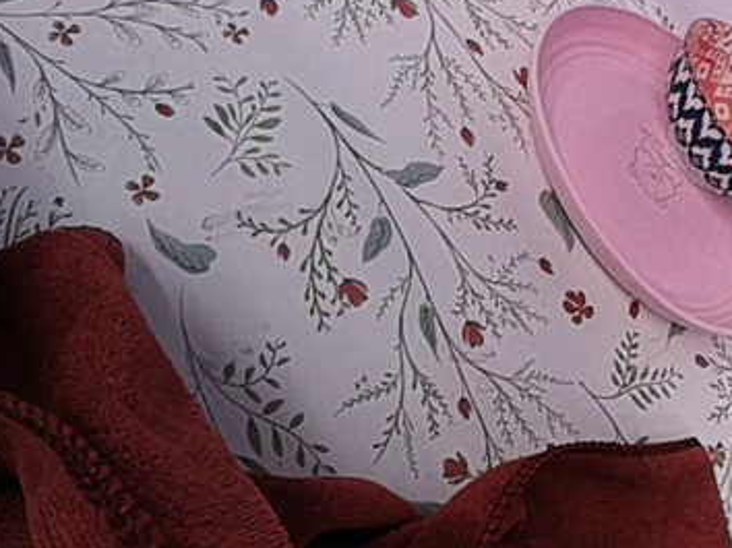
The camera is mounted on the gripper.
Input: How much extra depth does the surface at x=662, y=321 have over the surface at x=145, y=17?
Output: 47 millimeters
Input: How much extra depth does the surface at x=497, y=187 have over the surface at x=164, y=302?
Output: 81 millimeters
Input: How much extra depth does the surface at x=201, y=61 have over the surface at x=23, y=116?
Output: 41 millimeters
